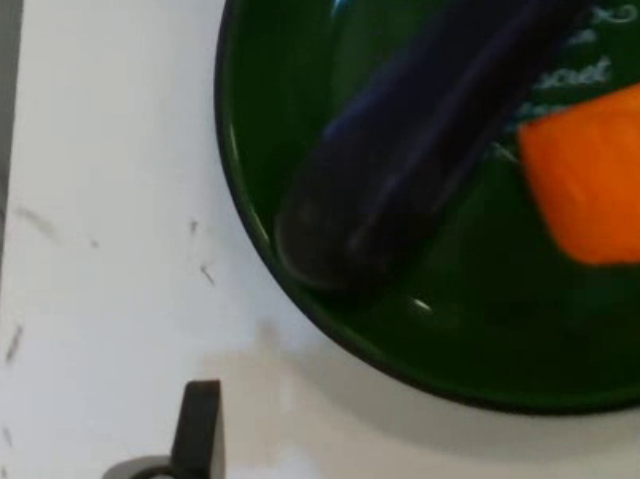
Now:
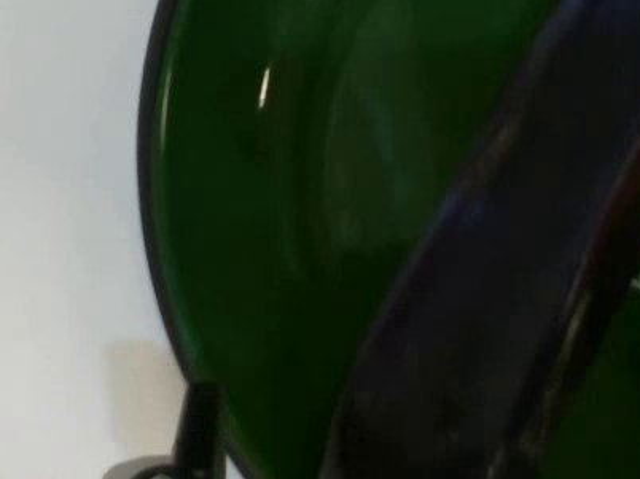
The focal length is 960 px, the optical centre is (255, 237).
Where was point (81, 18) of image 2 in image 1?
out of view
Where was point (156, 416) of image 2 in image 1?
[186, 182]
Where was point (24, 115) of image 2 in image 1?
out of view
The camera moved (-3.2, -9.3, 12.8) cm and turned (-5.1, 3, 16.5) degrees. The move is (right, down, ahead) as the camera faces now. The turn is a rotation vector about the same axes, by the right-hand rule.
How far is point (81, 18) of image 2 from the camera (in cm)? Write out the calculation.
Same point in image 1: out of view, so can't triangulate
Depth by eye ≈ 24.7 cm
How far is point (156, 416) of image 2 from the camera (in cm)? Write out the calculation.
Same point in image 1: (186, 182)
Lens distortion: small
Corrected for the turn = (186, 182) rotated by (5.1, -3, -16.5) degrees = (110, 126)
Parallax in y = 126 - 416 = -290 px
Pixels from centre = 126 - 237 = -111 px
Depth = (focal length * move down - pixels from centre * move ahead) / parallax = (960 * (-9.3) - (-111) * 12.8) / (-290) = (-8928 - (-1420.8)) / (-290) = -7507.2 / (-290) = 25.9 cm
